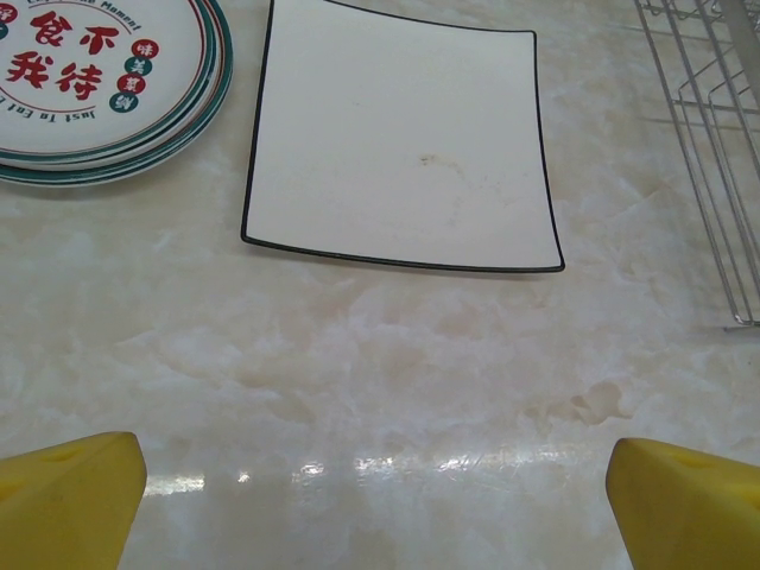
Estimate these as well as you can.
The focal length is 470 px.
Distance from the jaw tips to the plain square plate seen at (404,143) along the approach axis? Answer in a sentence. Along where the gripper points, the separation between its tips and the plain square plate seen at (404,143) is 29.8 cm.
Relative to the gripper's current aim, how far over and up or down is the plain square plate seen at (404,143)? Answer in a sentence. The planar move that aligns the end effector with the plain square plate seen at (404,143) is 2.1 cm right and 1.6 cm up.
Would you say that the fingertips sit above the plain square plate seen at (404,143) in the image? No.
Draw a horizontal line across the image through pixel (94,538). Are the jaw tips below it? No.
